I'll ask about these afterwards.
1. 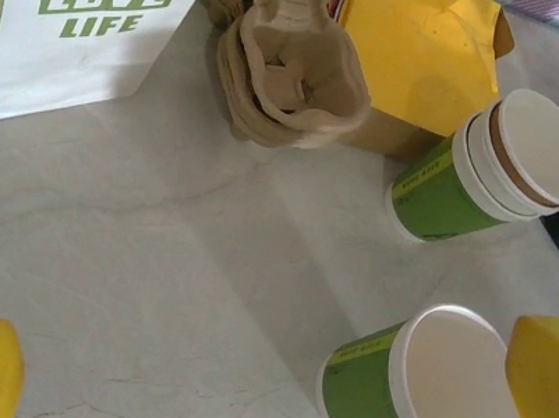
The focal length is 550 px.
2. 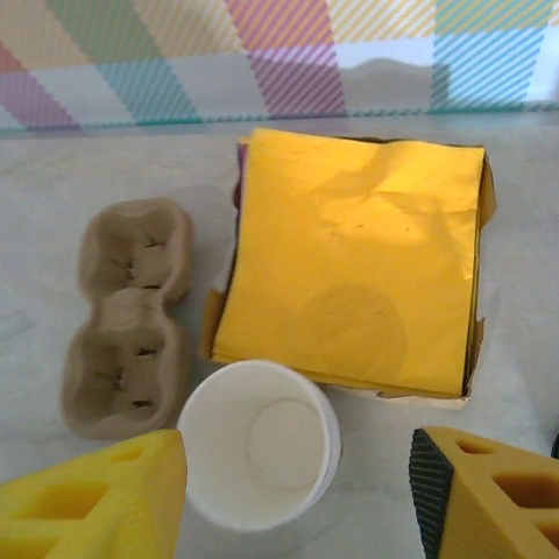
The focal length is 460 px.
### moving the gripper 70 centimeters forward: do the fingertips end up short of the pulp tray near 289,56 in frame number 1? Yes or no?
No.

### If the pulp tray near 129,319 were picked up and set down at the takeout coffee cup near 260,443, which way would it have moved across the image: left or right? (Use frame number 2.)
Right.

